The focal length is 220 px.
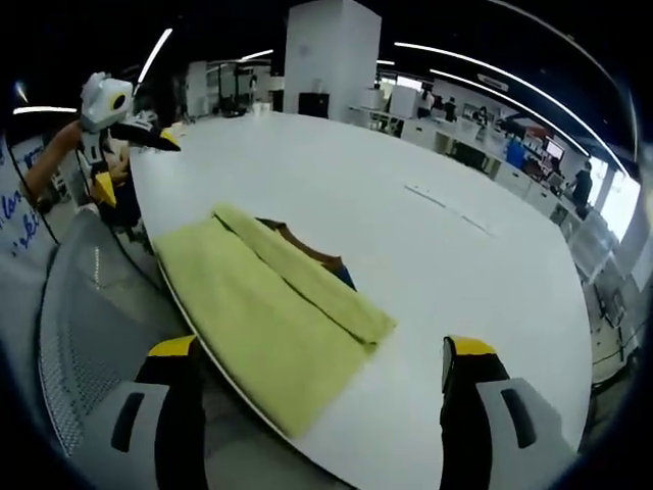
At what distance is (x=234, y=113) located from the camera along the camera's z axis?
1.319 meters

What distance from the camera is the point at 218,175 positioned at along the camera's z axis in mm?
525

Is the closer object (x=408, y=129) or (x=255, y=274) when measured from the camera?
(x=255, y=274)

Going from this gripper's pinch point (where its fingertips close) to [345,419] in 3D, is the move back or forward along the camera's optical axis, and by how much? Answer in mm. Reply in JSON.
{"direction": "forward", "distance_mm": 31}

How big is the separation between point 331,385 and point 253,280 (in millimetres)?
163

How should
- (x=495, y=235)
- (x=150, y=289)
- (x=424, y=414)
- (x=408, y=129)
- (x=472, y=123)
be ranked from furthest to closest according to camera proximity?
1. (x=408, y=129)
2. (x=472, y=123)
3. (x=495, y=235)
4. (x=150, y=289)
5. (x=424, y=414)

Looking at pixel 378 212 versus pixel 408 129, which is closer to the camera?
pixel 378 212

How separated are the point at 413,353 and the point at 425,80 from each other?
6.890 m

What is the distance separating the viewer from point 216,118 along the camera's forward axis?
1346mm

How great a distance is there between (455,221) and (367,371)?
0.409m

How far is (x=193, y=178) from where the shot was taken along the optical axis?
0.513 metres

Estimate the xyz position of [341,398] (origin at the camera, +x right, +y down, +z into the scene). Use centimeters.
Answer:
(1.9, 15.0, 17.4)

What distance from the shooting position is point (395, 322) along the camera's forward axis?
0.229 meters

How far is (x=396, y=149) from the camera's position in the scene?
83.7 centimetres

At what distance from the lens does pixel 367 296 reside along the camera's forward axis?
0.900ft

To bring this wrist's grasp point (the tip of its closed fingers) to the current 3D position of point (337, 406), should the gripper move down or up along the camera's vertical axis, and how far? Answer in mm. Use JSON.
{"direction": "down", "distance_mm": 101}

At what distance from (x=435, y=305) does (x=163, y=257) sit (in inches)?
16.20

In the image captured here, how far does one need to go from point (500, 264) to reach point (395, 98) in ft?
7.817

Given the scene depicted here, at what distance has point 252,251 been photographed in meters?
0.311

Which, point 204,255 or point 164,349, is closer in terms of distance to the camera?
point 164,349

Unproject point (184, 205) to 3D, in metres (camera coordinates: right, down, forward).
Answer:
(-0.309, -0.091, 0.407)

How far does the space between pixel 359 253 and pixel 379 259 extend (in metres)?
0.032

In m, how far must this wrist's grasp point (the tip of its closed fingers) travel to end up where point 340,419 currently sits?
0.115

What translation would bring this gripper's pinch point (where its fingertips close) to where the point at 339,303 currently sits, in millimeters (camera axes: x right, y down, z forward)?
(9, 12, 120)

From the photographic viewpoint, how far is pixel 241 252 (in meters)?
0.307

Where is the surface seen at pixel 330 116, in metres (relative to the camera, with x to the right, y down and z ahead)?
(0.104, -1.739, 2.538)

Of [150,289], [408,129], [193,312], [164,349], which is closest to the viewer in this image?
[164,349]
